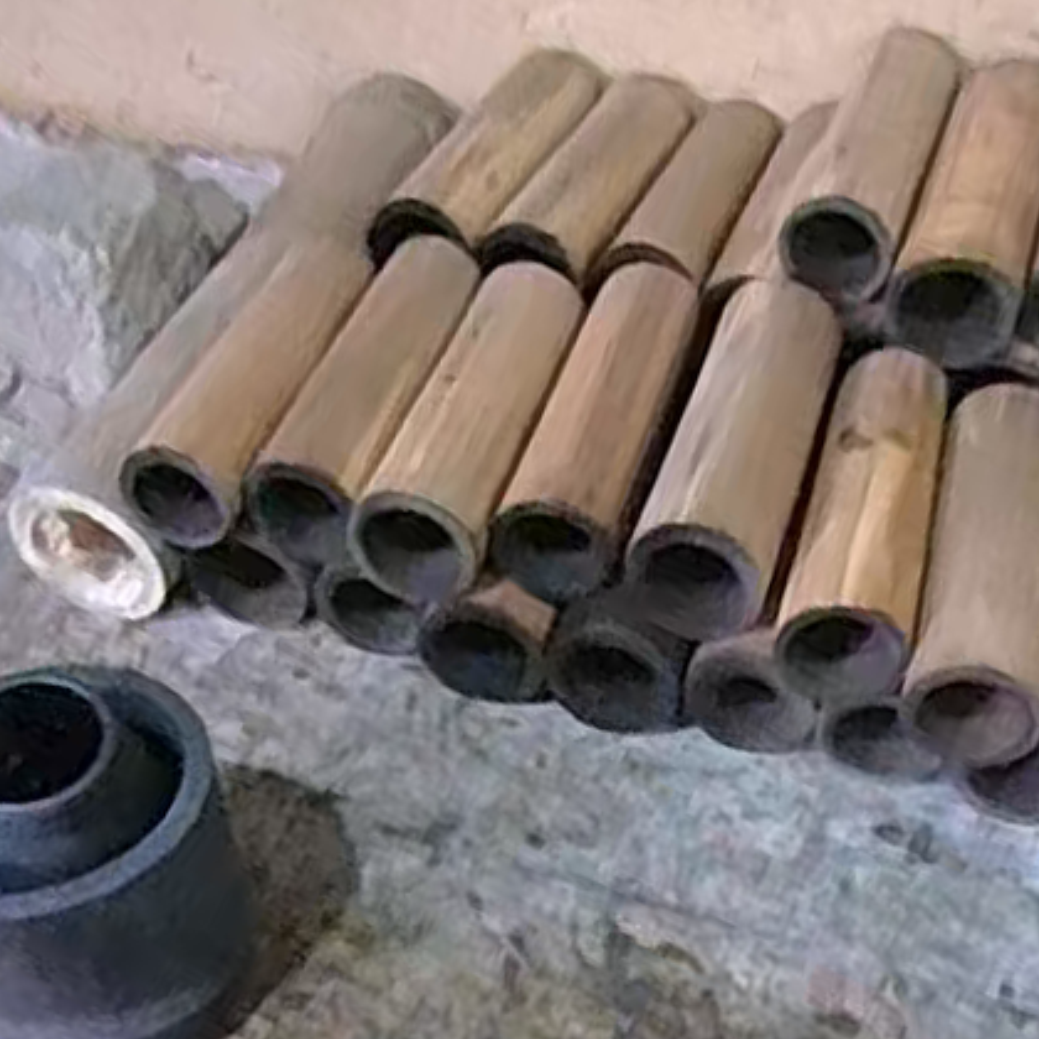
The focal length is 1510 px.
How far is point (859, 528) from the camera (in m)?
0.599
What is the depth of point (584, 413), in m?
0.630
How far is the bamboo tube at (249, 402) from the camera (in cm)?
67.2
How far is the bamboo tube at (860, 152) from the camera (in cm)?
72.7
